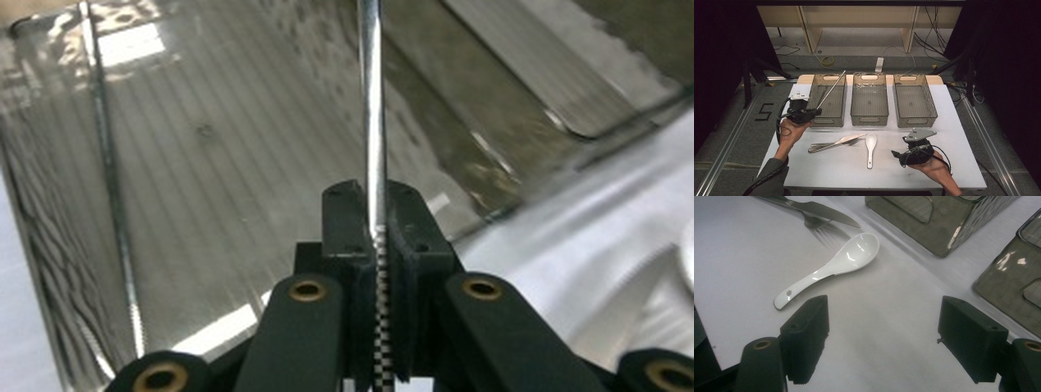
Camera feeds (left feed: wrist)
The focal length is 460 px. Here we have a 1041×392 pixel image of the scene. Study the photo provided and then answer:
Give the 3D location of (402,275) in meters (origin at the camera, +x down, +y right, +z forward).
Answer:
(0.014, 0.010, 0.082)

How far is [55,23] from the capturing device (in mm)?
270

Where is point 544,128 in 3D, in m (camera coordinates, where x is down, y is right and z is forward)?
(-0.028, 0.081, 0.190)

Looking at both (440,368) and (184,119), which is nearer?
(440,368)

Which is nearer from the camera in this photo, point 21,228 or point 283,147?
point 21,228

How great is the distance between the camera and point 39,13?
271 millimetres

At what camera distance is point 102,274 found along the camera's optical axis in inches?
7.80

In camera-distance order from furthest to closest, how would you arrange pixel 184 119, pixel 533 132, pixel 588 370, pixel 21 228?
pixel 184 119, pixel 533 132, pixel 21 228, pixel 588 370

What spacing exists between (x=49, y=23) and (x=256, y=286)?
215mm

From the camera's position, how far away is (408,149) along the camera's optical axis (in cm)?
21.5

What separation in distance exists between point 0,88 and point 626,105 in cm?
35.2

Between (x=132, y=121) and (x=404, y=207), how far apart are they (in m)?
0.199

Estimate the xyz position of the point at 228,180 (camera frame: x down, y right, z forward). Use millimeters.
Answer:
(-8, -61, 231)

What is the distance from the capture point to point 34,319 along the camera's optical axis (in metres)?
0.185

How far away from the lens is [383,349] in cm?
8.4

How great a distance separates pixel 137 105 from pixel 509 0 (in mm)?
281

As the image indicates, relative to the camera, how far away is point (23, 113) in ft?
0.642

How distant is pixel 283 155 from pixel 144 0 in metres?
0.153

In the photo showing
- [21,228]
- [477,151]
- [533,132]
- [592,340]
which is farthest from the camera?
[592,340]

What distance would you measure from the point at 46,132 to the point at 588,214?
298mm

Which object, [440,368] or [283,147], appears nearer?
[440,368]

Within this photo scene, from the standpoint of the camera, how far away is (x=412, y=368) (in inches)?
3.20

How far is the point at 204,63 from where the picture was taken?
0.269 m
